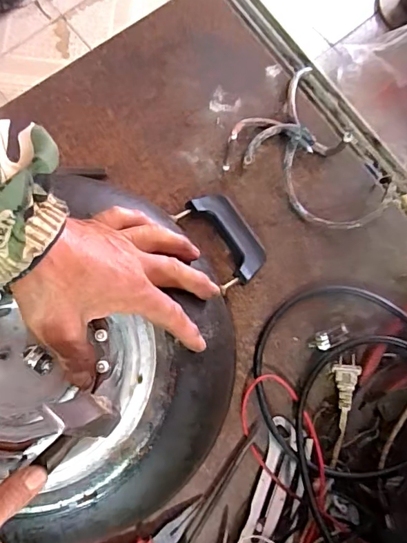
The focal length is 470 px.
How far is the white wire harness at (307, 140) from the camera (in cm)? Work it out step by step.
Endpoints: (288, 82), (381, 214)
True size: about 17.2 cm
Size in the image = sqrt((381 - 288)^2 + (214 - 82)^2) = 161 px
Distance from the camera = focal length * true size / size in the image = 470 * 17.2 / 161 = 50.2 cm
